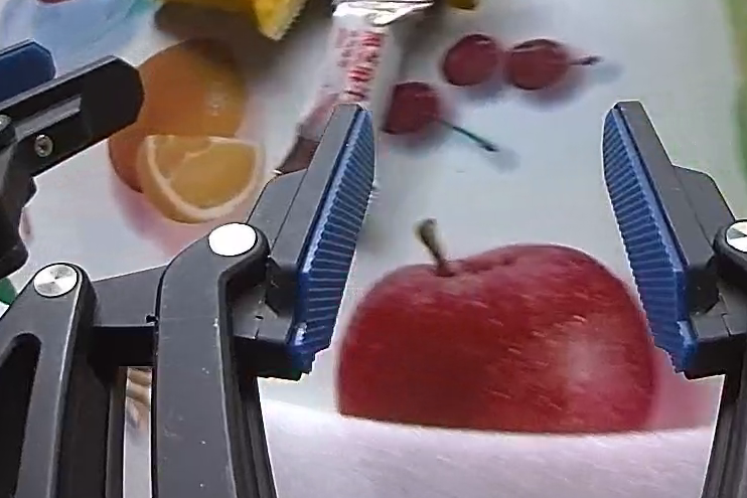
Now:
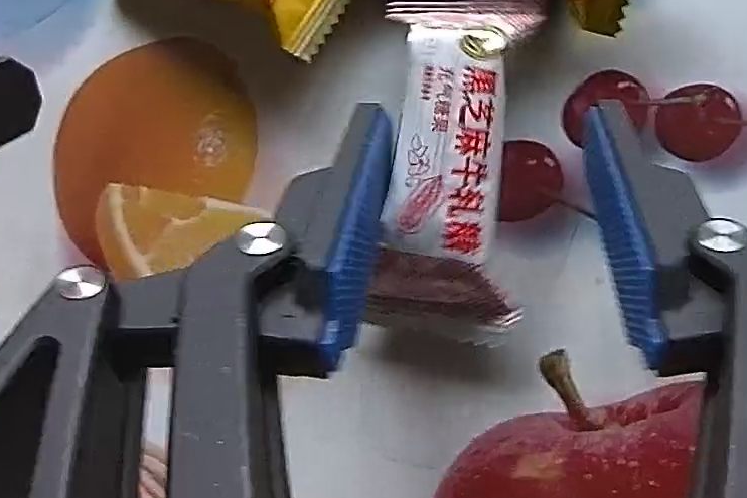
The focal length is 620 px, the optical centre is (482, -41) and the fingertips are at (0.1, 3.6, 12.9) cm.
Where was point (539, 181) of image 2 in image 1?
[422, 107]
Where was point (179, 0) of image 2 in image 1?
[197, 13]
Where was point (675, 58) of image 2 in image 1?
[521, 23]
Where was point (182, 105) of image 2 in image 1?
[197, 80]
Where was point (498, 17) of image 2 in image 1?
[400, 3]
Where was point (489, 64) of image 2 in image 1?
[381, 29]
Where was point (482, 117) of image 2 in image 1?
[370, 60]
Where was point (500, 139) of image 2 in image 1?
[391, 78]
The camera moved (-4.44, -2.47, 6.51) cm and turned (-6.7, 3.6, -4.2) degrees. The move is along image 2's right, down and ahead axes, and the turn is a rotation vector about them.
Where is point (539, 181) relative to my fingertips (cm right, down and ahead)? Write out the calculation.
Match in image 1: (422, 107)
Lens distortion: small
Corrected for the turn = (422, 107) rotated by (6.7, -3.6, 4.2) degrees = (376, 27)
Shift in x = 376 - 539 = -163 px
Pixels from centre = 376 - 482 = -106 px
Depth = (focal length * move right - pixels from centre * move ahead) / shift = (620 * (-4.44) - (-106) * 6.51) / (-163) = (-2752.8 - (-690.06)) / (-163) = -2062.74 / (-163) = 12.7 cm
Right of the camera ≈ 1.2 cm
Down from the camera ≈ 4.8 cm
Offset = (right, down, depth) - fingertips = (1.2, 4.8, 12.7) - (0.1, 3.6, 12.9) = (1.1, 1.2, -0.2) cm
Would closing now pinch that exact spot? yes
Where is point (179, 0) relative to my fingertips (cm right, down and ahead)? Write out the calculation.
Match in image 1: (197, 13)
Lens distortion: noticeable, but triangulation still works here
Corrected for the turn = (197, 13) rotated by (6.7, -3.6, 4.2) degrees = (148, -82)
Shift in y = -82 - 0 = -82 px
Pixels from centre = -82 - (-41) = -41 px
Depth = (focal length * move down - pixels from centre * move ahead) / shift = (620 * (-2.47) - (-41) * 6.51) / (-82) = (-1531.4 - (-266.91)) / (-82) = -1264.49 / (-82) = 15.4 cm
Right of the camera ≈ -8.2 cm
Down from the camera ≈ 1.1 cm
Offset = (right, down, depth) - fingertips = (-8.2, 1.1, 15.4) - (0.1, 3.6, 12.9) = (-8.3, -2.5, 2.5) cm
Would closing now pinch that exact spot? no
